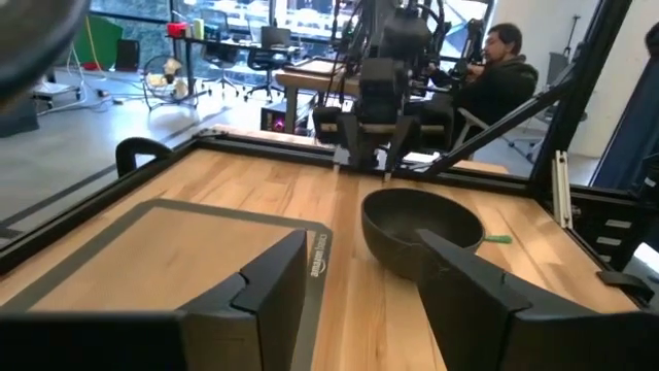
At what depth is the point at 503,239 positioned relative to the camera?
520 millimetres

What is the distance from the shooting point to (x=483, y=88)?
1.912 metres

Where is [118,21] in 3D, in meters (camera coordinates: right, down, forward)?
(-2.784, -2.189, 4.313)

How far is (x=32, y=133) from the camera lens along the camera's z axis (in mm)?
2902

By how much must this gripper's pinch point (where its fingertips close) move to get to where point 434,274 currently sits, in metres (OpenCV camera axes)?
(0.017, 0.004, -0.021)

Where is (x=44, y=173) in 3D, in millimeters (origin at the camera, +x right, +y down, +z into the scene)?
(-2001, -104, 2299)

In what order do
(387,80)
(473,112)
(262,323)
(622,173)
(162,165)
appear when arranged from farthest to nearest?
(622,173)
(473,112)
(162,165)
(387,80)
(262,323)

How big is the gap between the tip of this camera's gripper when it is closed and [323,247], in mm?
350

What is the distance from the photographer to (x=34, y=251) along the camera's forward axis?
37.9 centimetres

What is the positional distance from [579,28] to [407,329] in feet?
14.246

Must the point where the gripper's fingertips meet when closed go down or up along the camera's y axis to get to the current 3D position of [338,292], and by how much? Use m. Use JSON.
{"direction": "down", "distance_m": 0.099}

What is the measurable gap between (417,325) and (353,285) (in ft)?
0.272

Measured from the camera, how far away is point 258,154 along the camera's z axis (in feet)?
2.369

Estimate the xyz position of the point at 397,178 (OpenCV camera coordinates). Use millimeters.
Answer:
(138, -20, 697)

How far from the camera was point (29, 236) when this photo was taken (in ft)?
1.252

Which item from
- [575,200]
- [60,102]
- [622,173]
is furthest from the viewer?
[60,102]

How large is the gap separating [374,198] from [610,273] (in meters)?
0.346

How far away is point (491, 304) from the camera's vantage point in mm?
64

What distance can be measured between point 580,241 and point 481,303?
0.608m

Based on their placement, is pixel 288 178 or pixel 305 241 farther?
pixel 288 178

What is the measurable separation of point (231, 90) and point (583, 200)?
14.876 feet

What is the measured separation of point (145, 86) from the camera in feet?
12.871

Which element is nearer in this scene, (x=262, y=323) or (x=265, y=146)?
(x=262, y=323)

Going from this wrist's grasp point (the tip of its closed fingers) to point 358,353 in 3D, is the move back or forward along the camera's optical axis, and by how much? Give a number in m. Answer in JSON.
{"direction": "forward", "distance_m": 0.201}

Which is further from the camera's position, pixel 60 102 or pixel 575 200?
pixel 60 102

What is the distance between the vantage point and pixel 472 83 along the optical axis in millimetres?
1946

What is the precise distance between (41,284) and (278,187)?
13.73 inches
